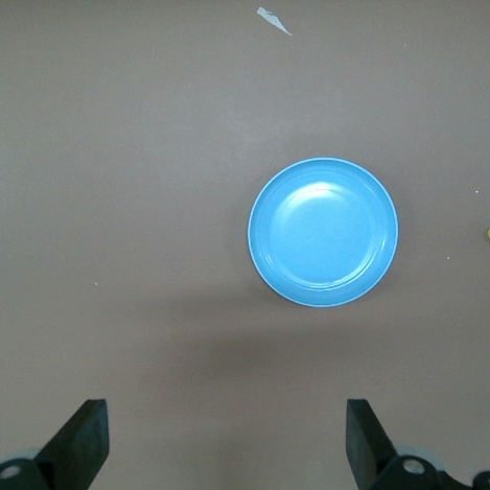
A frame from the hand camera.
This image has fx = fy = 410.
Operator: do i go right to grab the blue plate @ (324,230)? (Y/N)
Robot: Y
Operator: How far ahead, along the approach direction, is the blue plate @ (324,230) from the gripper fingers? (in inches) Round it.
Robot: Still 15 inches.
